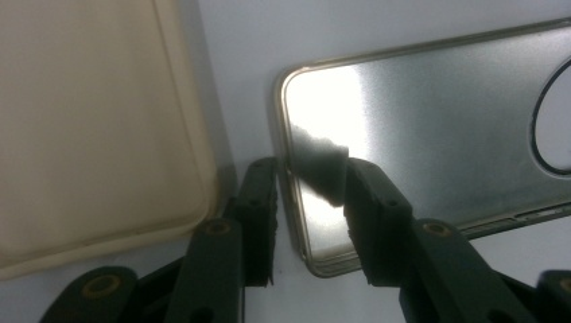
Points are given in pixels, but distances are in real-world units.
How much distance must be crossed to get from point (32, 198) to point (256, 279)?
79 millimetres

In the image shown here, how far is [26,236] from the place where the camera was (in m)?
0.095

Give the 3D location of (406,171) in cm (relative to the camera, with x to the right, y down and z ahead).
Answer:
(4.9, 0.4, 11.9)

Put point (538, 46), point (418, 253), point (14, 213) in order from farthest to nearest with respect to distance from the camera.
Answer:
point (538, 46)
point (14, 213)
point (418, 253)

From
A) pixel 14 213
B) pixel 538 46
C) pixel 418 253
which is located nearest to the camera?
pixel 418 253

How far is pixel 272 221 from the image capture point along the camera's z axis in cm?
7.7

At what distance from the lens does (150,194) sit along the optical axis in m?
0.100

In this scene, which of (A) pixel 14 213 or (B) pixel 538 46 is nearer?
(A) pixel 14 213

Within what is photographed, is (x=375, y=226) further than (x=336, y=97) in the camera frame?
No

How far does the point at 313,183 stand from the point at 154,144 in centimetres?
5.8

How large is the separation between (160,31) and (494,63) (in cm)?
12.2

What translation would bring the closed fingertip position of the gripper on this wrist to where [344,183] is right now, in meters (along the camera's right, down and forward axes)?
(0.014, 0.002, 0.002)

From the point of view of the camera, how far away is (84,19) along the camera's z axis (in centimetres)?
8.4

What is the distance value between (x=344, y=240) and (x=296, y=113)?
0.057m

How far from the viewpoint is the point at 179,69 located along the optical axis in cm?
9.3

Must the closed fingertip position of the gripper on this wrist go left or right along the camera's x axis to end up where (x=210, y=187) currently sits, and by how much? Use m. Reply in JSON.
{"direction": "left", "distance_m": 0.034}

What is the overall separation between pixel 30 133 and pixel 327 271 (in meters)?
0.115

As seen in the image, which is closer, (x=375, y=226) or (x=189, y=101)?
(x=375, y=226)

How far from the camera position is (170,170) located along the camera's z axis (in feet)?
0.327

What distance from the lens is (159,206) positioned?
10.1 centimetres

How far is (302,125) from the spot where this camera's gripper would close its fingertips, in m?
0.021

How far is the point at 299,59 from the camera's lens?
99mm

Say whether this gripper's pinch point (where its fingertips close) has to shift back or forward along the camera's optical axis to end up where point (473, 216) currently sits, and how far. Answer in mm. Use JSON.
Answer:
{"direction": "forward", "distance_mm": 19}

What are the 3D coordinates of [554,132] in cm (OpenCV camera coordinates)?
(11.8, -1.3, 12.7)

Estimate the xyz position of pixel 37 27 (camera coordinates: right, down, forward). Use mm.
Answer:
(-70, -38, 82)

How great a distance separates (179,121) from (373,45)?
7.2 cm

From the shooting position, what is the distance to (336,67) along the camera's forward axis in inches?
4.01
